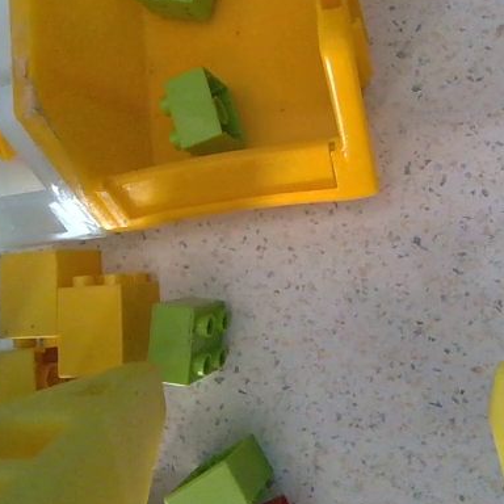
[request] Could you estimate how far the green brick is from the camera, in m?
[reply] Roughly 0.208 m.
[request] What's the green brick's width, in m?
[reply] Roughly 0.034 m.
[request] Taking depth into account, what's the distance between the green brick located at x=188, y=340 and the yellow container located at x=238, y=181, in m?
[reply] Roughly 0.068 m.
